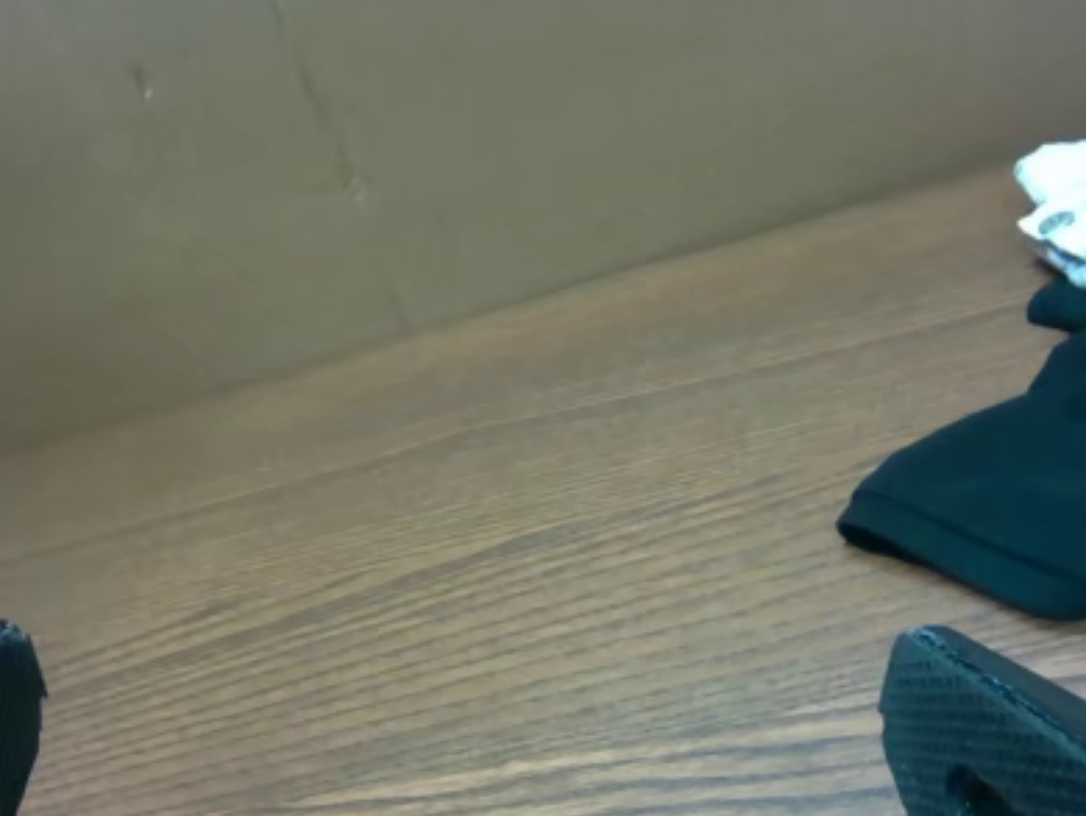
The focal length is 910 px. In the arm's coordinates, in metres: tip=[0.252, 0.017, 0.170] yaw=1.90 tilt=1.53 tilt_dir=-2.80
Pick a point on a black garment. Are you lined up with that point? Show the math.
Black garment: at (1053, 499)
Where the gripper would land if it went straight down: below the image
Gap right in the image ≈ 0.154 m
Gap up in the image ≈ 0.182 m
Image right, in the arm's axes = (cos(yaw), sin(yaw)) = (cos(1.90), sin(1.90)) = (-0.323, 0.946)
Image up, in the arm's axes = (-sin(yaw), cos(yaw)) = (-0.946, -0.323)
Move = gap right × image right + gap up × image up = 0.154 × (-0.323, 0.946) + 0.182 × (-0.946, -0.323) = (-0.222, 0.087) m
Target = tip + move = (0.252, 0.017) + (-0.222, 0.087) = (0.030, 0.104) m
Distance to move = √((-0.222)² + 0.087²) = 0.238 m
Lined up (within 0.02 m)? 0.238 ≥ 0.02, so no
